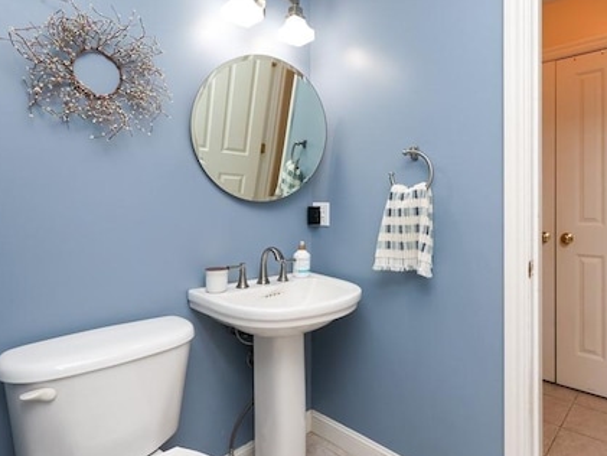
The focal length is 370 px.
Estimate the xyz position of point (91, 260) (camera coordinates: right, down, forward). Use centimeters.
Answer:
(-67, 10, 129)

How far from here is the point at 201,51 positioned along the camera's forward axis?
1487mm

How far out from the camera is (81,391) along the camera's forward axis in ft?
3.44

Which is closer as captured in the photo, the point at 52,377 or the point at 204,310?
the point at 52,377

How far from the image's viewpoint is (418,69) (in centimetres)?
138

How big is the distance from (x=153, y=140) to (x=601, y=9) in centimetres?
250

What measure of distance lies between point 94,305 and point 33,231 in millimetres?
285

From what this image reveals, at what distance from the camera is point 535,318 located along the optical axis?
1.14 metres

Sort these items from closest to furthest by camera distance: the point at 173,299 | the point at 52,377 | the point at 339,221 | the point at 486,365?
1. the point at 52,377
2. the point at 486,365
3. the point at 173,299
4. the point at 339,221

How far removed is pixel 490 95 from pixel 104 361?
1.41 m

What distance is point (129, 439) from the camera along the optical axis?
113cm

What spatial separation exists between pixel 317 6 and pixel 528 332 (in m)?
1.70

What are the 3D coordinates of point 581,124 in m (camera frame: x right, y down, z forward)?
(1.68, -0.62, 2.03)

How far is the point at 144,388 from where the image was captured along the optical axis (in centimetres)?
115

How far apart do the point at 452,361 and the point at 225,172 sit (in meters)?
1.16

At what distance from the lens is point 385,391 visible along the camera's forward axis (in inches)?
62.2

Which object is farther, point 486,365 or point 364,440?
point 364,440

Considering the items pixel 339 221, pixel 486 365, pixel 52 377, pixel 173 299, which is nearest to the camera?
pixel 52 377

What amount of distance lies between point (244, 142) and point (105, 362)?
37.3 inches

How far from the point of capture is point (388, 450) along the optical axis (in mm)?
1570

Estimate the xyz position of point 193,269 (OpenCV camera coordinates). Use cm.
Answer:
(-41, 16, 152)

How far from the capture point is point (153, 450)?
120 centimetres

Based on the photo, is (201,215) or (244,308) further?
(201,215)
